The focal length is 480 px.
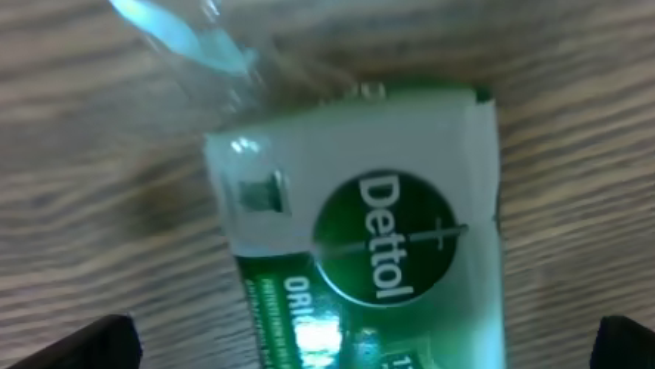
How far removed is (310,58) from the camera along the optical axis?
0.361 feet

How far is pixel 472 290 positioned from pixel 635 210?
59 mm

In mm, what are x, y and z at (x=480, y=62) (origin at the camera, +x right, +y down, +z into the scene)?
(36, -28, 109)

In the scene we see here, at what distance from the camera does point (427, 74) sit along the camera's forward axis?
110 mm

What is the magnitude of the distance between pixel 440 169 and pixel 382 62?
0.035 m

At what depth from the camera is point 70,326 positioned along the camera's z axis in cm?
13.2

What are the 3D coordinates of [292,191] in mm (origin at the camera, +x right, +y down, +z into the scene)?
(-6, 1, 88)

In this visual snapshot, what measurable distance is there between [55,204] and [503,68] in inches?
4.47

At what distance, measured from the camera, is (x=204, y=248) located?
124mm

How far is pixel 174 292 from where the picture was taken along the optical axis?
0.128 meters

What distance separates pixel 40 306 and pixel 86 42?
0.070 metres

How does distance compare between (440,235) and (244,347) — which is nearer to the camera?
(440,235)

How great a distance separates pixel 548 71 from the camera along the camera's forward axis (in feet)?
0.357

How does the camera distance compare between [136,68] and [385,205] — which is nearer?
[385,205]

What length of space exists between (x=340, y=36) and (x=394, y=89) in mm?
17

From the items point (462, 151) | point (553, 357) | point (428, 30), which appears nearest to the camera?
point (462, 151)

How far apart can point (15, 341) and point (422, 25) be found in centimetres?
13.3

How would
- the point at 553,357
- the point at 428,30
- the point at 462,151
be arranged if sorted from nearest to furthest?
the point at 462,151 < the point at 428,30 < the point at 553,357

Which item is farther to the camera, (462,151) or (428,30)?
(428,30)

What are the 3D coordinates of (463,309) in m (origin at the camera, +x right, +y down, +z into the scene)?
(0.027, 0.024, 0.093)

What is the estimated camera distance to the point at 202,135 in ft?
0.380

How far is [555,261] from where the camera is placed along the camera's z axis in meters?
0.123

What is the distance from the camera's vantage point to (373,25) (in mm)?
107
